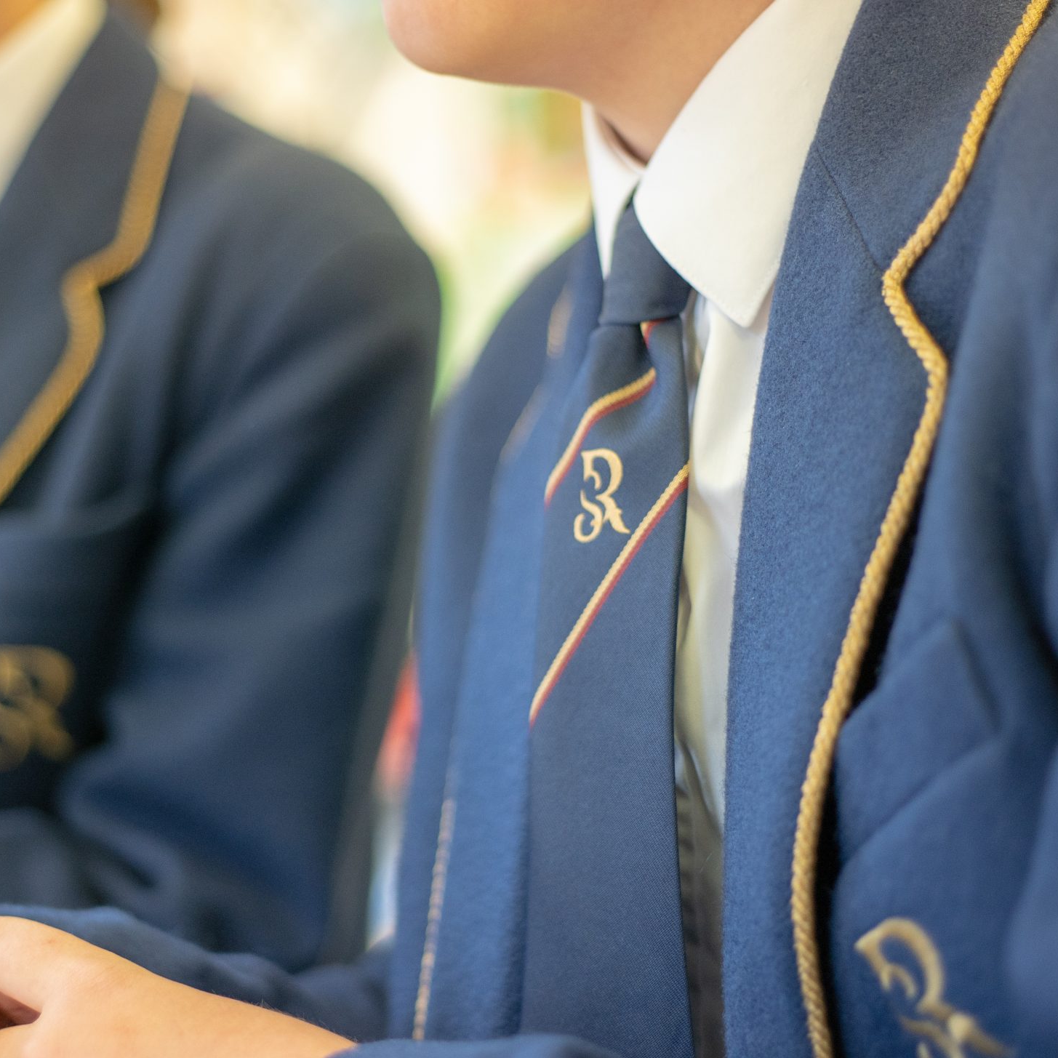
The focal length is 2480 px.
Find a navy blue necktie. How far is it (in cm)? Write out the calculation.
Position in the image: (611, 678)
Opposite edges: (603, 1043), (626, 217)
Size in pixels = sqrt((626 - 603)^2 + (1043 - 217)^2) = 826 px
True size: about 26.0 cm
Distance = focal length * true size / size in pixels = 2480 * 26.0 / 826 = 78.1 cm
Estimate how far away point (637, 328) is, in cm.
80.8
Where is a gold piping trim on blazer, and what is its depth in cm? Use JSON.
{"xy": [15, 445], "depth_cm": 105.2}
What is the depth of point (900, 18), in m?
0.751
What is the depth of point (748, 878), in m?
0.723
